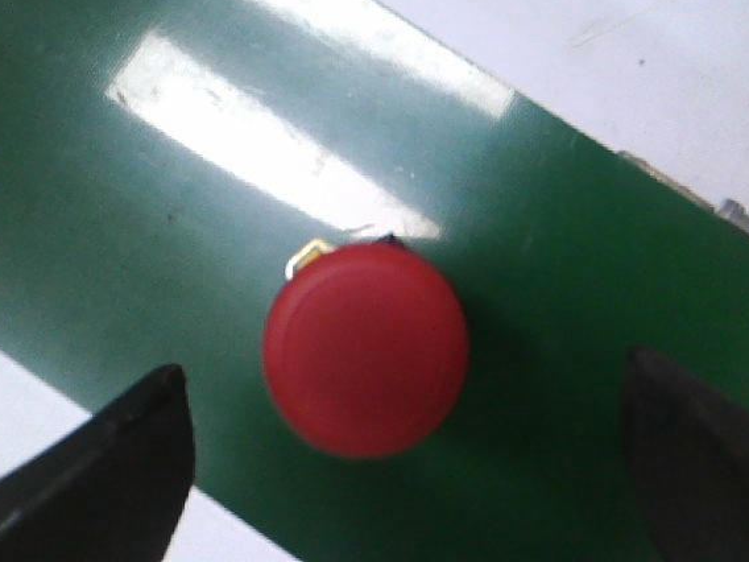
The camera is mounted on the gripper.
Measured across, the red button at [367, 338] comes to 3.8 cm.
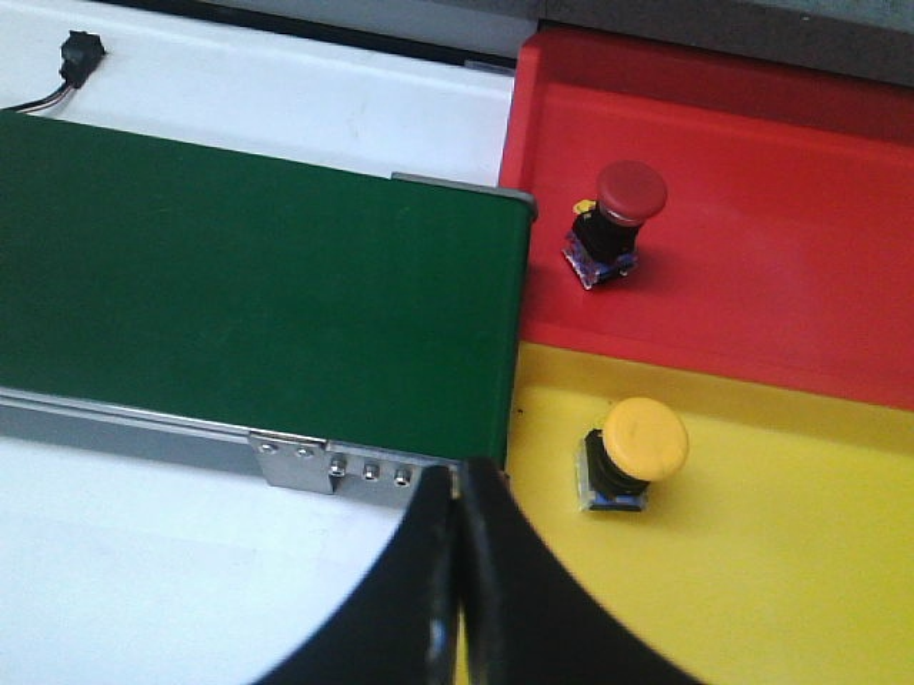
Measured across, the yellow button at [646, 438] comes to 3.7 cm.
